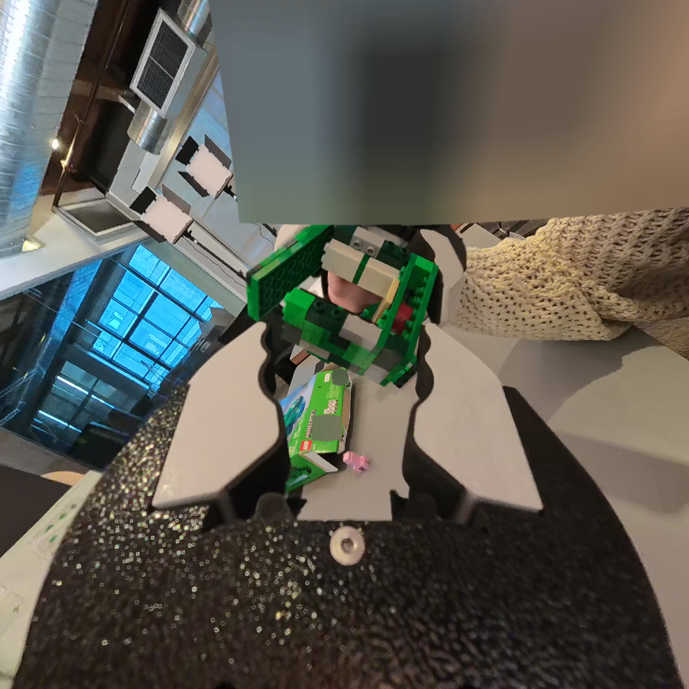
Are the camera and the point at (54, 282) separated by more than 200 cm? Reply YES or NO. YES
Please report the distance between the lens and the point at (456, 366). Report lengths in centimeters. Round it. around 10 cm
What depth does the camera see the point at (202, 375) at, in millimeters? around 93 mm
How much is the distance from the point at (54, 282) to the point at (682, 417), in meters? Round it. around 5.20 m
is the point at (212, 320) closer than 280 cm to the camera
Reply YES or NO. NO
